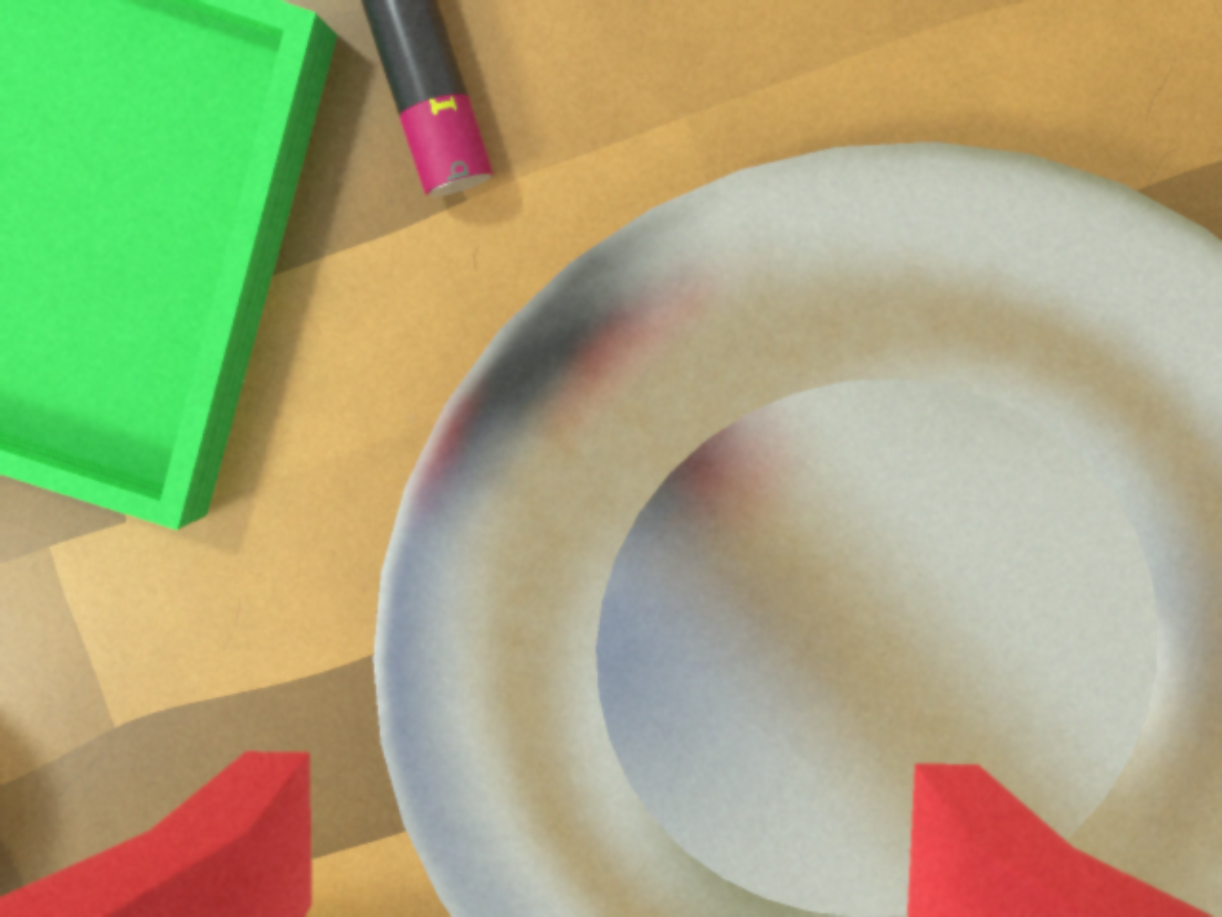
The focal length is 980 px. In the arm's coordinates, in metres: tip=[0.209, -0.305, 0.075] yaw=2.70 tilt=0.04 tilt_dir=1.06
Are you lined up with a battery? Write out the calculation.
Battery: at (428, 94)
Spot straight below the gripper: (616, 570)
Error right in the image ≈ -0.036 m
Error up in the image ≈ 0.096 m
Image right, in the arm's axes = (cos(yaw), sin(yaw)) = (cos(2.70), sin(2.70)) = (-0.904, 0.427)
Image up, in the arm's axes = (-sin(yaw), cos(yaw)) = (-0.427, -0.904)
Move = error right × image right + error up × image up = -0.036 × (-0.904, 0.427) + 0.096 × (-0.427, -0.904) = (-0.008, -0.102) m
Goal = tip + move = (0.209, -0.305) + (-0.008, -0.102) = (0.201, -0.407) m
Length of the move = √((-0.008)² + (-0.102)²) = 0.102 m
Lined up (within 0.02 m)? 0.102 ≥ 0.02, so no
